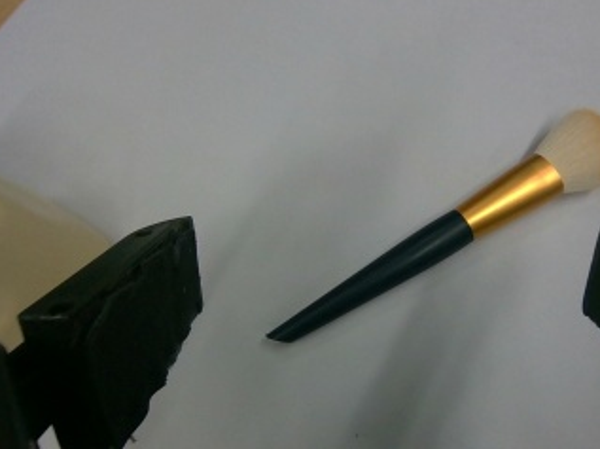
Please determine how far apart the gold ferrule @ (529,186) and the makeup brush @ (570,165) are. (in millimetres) About 19 millimetres
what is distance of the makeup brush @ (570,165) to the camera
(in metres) About 0.176 metres
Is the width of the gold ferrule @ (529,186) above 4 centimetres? No
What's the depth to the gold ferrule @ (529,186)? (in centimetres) About 17.8 centimetres
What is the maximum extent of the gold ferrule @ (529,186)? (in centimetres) About 4.5 centimetres
